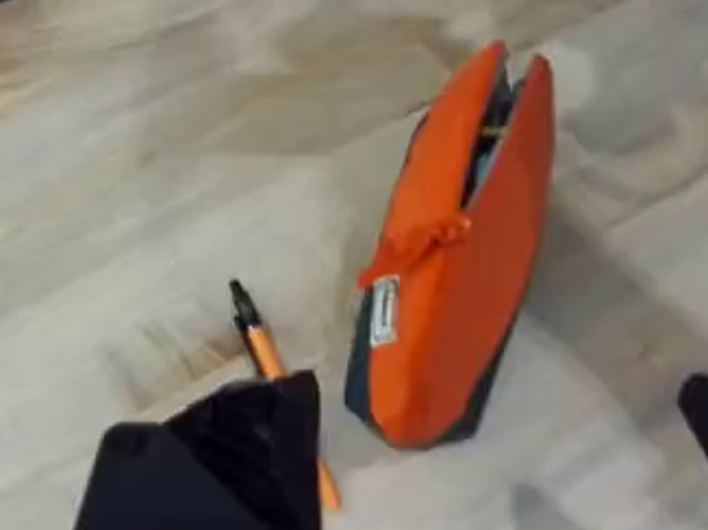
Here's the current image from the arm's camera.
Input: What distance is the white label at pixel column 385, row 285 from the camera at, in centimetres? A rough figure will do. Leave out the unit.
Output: 42
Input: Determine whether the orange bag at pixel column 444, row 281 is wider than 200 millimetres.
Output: No.
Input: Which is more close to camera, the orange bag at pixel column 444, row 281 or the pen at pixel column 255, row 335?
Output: orange bag
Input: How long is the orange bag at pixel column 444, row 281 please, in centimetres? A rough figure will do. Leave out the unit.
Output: 21
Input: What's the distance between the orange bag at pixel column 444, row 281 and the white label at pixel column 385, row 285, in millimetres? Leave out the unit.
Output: 52
